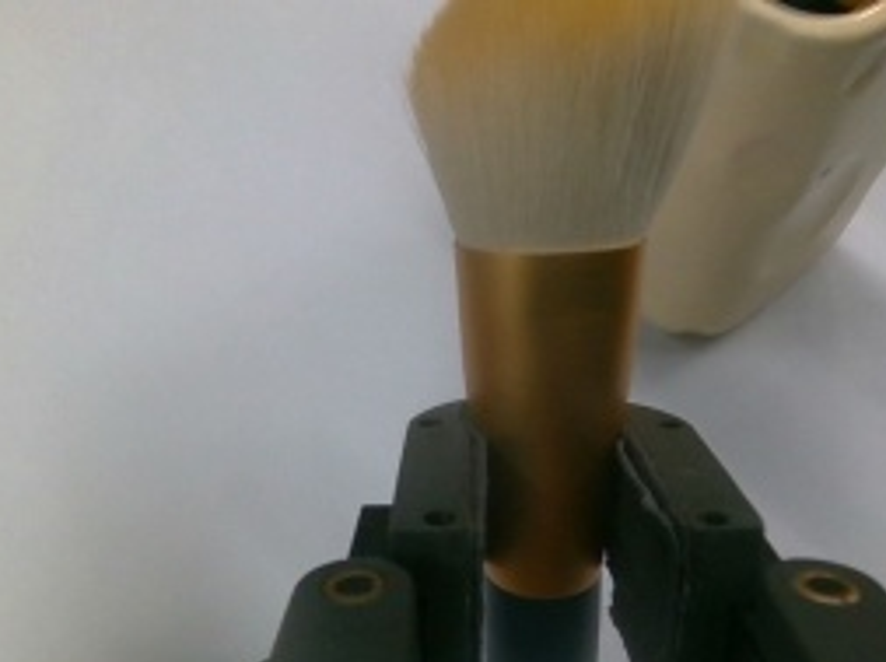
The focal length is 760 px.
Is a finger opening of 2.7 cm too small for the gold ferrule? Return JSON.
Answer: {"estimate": false}
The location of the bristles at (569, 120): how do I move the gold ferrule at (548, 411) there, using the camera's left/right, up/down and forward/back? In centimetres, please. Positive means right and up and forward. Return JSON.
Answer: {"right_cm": 0.1, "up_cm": 2.6, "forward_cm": -1.1}
